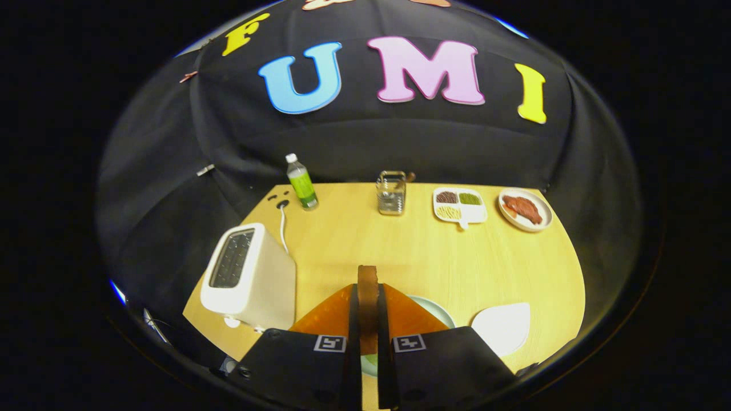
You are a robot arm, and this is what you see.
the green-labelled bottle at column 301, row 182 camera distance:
21.9 inches
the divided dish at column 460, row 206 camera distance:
19.7 inches
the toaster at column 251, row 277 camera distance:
9.1 inches
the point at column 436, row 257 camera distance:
15.8 inches
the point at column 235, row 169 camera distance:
30.6 inches
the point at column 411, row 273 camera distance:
15.0 inches
